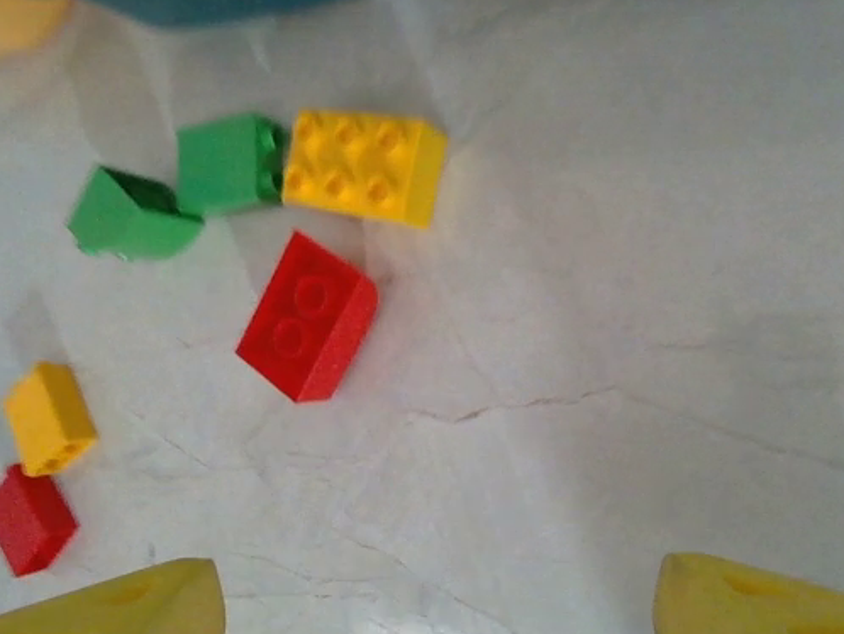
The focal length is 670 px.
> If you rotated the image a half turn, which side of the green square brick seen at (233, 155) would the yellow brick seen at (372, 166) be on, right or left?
Left.
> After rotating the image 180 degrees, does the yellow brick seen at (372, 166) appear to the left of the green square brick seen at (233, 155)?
Yes.
